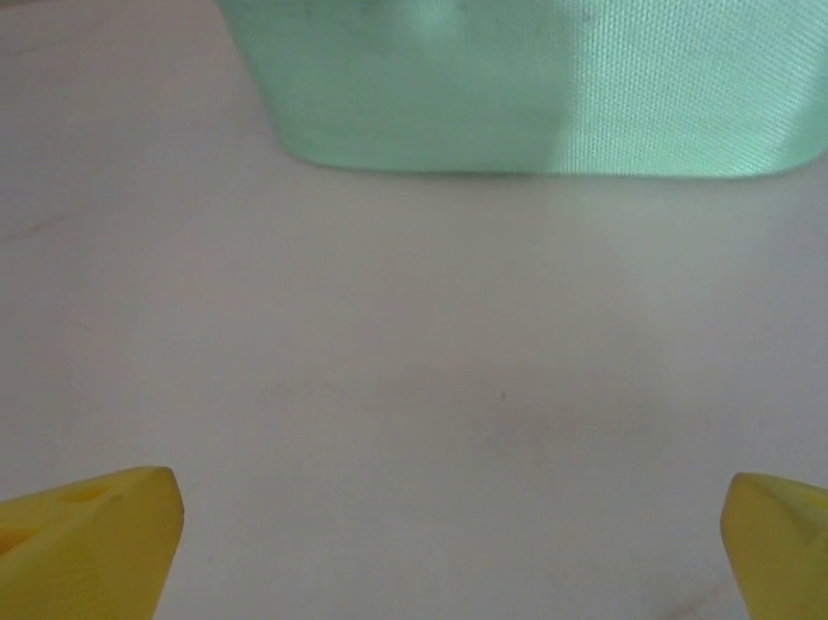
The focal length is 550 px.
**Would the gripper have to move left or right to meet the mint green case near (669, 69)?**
right

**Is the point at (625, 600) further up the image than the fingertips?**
no

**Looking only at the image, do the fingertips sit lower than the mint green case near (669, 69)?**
yes

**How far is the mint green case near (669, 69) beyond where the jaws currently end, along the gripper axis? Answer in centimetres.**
10.4cm

